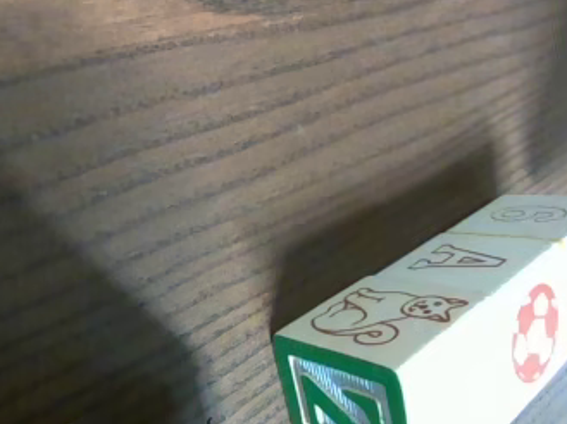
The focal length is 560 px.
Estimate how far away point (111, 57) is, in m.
0.09
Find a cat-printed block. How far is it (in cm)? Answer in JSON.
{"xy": [417, 361], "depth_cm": 9.0}
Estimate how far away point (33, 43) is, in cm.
7.8
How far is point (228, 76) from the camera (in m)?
0.10
